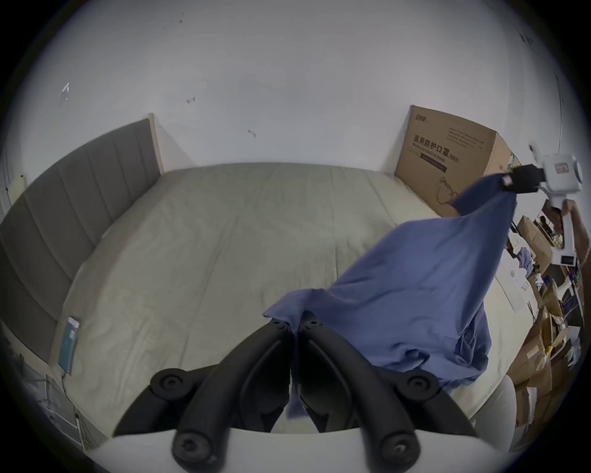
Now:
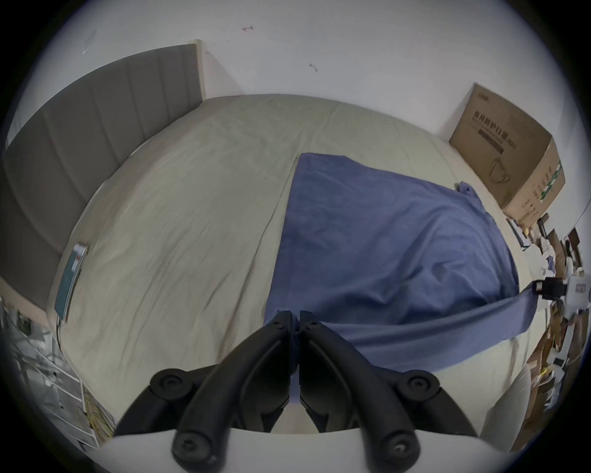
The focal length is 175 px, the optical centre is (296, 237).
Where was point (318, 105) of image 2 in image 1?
[256, 173]
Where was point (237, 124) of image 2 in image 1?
[182, 210]
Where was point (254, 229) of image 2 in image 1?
[187, 317]
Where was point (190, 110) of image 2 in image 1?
[150, 187]
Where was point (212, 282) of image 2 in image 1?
[164, 354]
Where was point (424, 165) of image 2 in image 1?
[351, 218]
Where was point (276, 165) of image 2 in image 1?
[205, 257]
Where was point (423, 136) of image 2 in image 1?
[362, 178]
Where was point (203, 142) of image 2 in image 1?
[155, 233]
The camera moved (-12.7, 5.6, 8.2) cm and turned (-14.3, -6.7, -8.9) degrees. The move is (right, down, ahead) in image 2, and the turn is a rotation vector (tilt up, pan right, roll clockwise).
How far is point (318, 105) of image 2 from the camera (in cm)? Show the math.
Same point in image 1: (256, 173)
Lens distortion: too large to triangulate
Depth by eye ~ 58.5 cm
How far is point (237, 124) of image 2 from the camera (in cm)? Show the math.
Same point in image 1: (182, 210)
Lens distortion: too large to triangulate
Depth by eye ~ 42.4 cm
